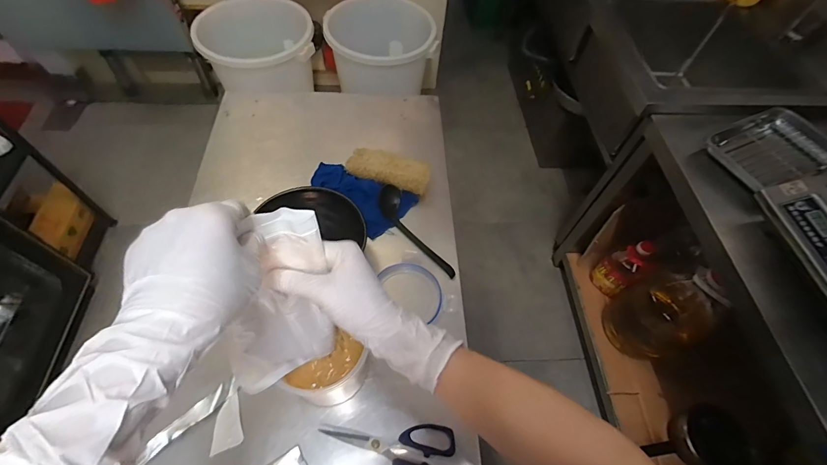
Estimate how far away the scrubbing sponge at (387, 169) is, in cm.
74.1
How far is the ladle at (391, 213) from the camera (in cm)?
68.2
